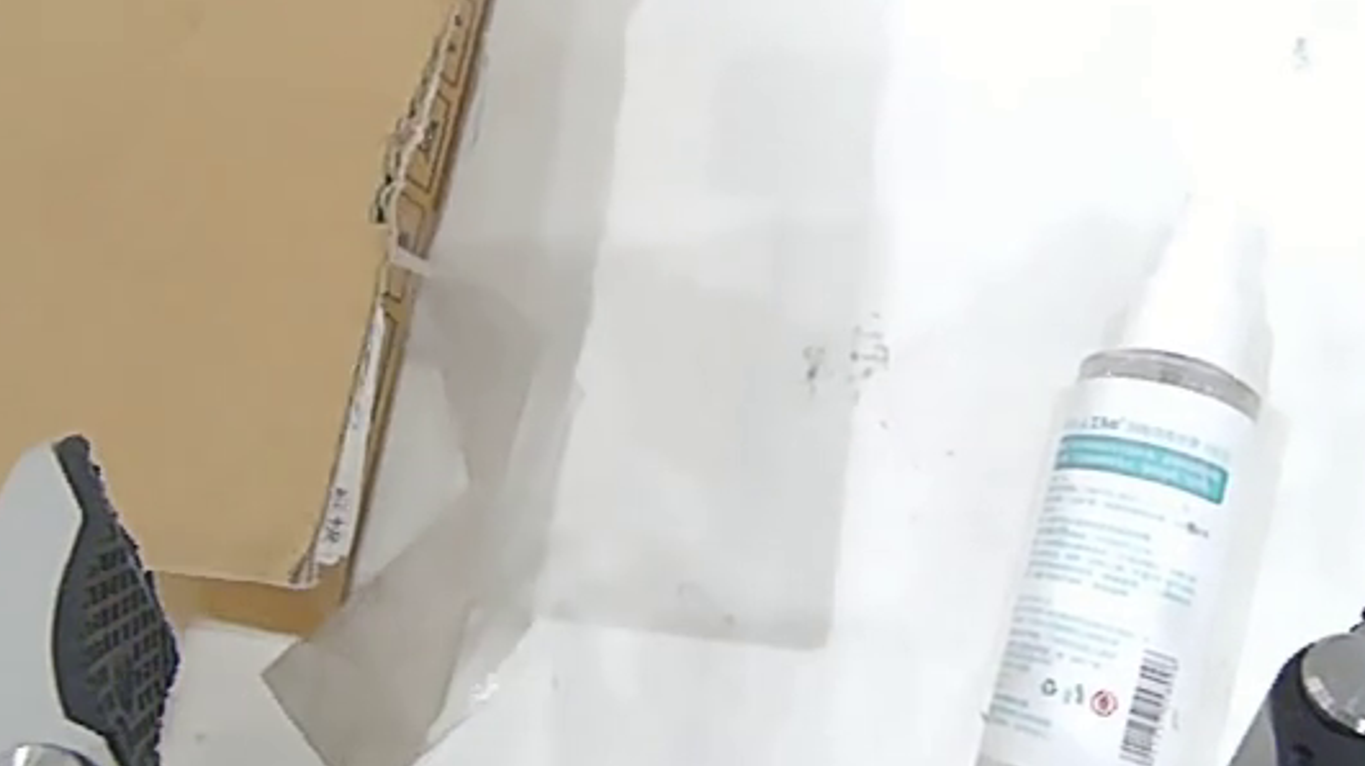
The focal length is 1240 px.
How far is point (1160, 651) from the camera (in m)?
0.241
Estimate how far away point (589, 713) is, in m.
0.322
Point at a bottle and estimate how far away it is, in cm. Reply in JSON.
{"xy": [1109, 643], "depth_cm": 24.2}
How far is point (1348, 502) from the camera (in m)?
0.266
